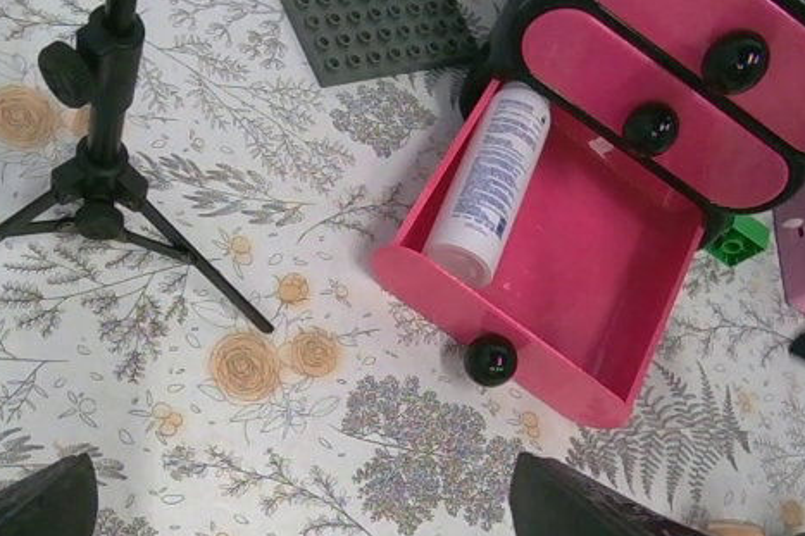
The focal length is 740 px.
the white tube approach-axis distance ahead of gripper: 27.9 centimeters
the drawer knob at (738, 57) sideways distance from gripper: 21.0 centimeters to the right
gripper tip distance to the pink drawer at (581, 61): 36.5 centimeters
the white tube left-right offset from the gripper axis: 10.3 centimeters to the right
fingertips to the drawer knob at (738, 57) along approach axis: 27.0 centimeters
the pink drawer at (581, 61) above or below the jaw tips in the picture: above
